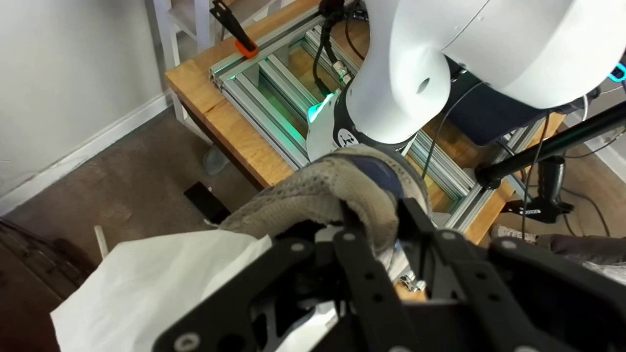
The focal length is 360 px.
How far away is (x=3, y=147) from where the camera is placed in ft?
3.320

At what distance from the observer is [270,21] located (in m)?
0.660

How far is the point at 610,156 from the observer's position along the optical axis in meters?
2.117

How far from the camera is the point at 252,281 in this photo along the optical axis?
0.335 feet

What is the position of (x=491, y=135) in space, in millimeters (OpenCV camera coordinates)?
(322, -79, 658)

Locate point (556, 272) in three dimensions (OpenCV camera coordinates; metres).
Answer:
(0.071, 0.028, 0.105)

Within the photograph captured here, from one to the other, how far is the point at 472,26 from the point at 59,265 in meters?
0.948

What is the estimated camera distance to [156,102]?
4.591 ft

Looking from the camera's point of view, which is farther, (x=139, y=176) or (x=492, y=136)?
(x=139, y=176)

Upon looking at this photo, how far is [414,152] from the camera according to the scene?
26.00 inches

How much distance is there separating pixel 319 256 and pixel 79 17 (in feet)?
3.283

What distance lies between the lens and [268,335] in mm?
101

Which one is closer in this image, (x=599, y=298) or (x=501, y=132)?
(x=599, y=298)

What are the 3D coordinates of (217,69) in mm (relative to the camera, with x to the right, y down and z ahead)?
(-162, -182, 597)

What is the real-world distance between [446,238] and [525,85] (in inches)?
9.49

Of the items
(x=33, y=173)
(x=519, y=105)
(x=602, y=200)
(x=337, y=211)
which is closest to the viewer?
(x=337, y=211)

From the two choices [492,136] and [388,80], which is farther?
[492,136]

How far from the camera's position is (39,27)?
31.23 inches

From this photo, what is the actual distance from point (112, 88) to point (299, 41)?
791mm

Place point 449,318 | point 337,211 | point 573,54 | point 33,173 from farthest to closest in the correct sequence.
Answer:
point 33,173 → point 573,54 → point 337,211 → point 449,318

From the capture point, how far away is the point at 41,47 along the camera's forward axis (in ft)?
2.751

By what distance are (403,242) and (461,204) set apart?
54.9cm

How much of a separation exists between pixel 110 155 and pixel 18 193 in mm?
303
